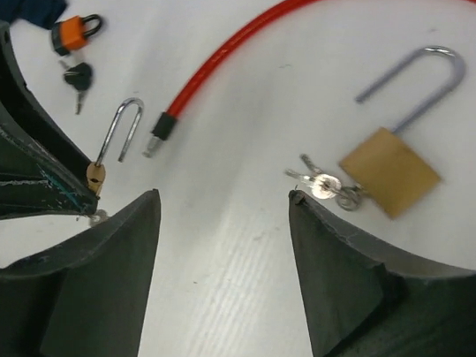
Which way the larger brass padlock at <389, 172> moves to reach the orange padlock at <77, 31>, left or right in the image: left.
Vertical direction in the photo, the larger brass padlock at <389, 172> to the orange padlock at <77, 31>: up.
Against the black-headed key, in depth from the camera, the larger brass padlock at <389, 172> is closer.
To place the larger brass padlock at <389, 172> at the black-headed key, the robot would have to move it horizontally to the left in the image.
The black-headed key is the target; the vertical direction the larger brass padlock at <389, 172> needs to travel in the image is up.
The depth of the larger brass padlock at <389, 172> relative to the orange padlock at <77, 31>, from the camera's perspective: closer.
